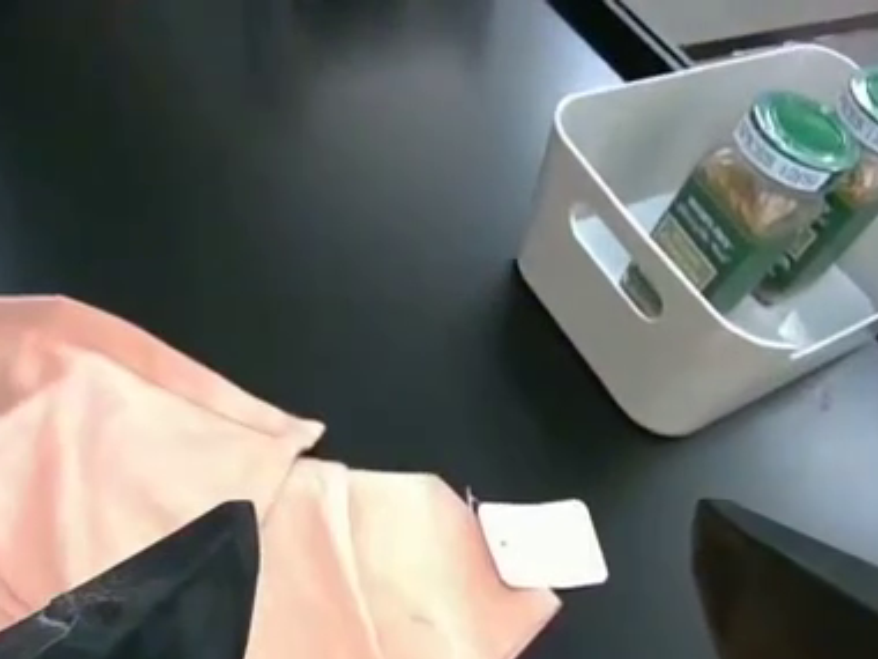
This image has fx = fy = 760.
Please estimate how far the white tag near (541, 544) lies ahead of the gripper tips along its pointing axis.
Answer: ~6.2 in
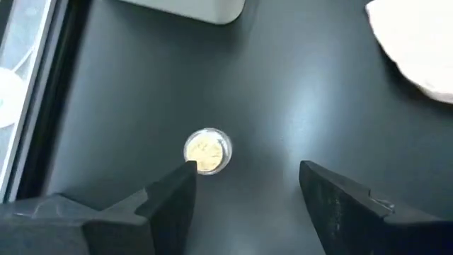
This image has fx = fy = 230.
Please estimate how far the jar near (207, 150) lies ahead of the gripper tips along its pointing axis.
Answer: ~2.9 in
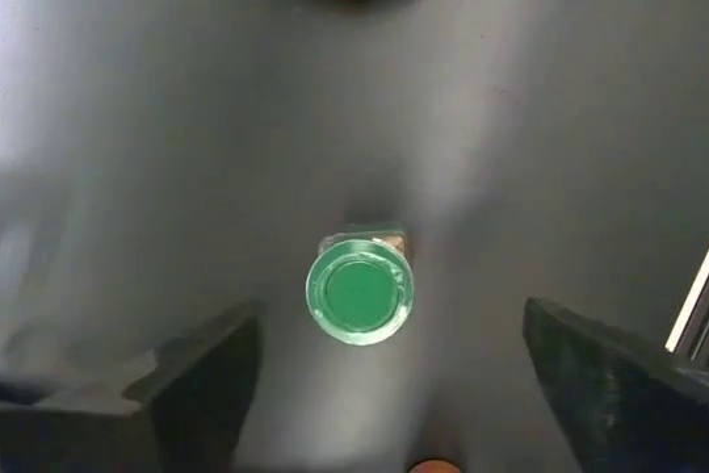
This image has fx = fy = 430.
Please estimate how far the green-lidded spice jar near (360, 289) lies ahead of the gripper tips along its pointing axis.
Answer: ~2.2 in
